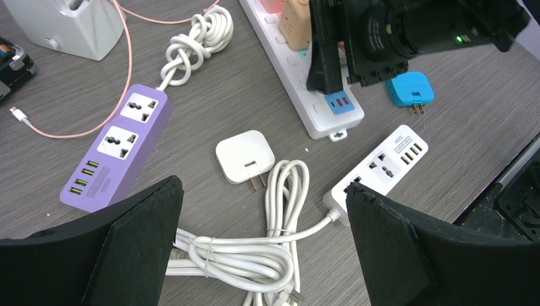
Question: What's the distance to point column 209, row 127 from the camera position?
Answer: The camera is 36.3 cm from point column 209, row 127.

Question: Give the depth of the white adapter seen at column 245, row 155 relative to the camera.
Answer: Its depth is about 33.7 cm.

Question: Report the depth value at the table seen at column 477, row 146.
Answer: 41.8 cm or so.

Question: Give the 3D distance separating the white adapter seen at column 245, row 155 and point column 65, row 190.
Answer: My estimate is 19.1 cm.

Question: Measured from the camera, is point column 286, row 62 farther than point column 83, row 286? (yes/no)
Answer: yes

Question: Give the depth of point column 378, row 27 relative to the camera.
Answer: About 23.8 cm.

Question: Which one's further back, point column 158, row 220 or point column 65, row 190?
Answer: Point column 65, row 190 is the farther one.

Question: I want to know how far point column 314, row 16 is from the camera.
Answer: About 27.8 cm.

